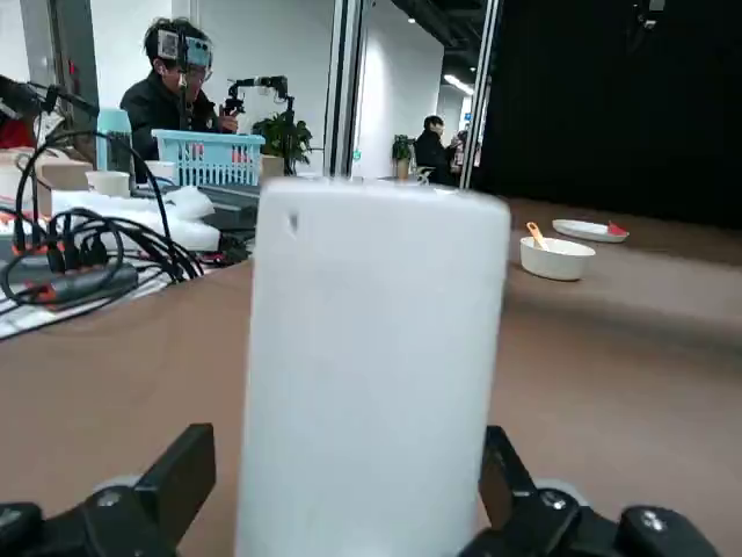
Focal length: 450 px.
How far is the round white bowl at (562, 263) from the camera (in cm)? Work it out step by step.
Actual size ≈ 10.1 cm
Opposite edges: (521, 253), (586, 264)
Apparent size = √((586 − 521)² + (264 − 253)²) = 66 px
Depth = focal length × actual size ÷ apparent size = 450 × 10.1 ÷ 66 = 68.9 cm
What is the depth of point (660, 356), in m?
0.470
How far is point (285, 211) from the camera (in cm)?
10.0
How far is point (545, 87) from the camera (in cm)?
165.5
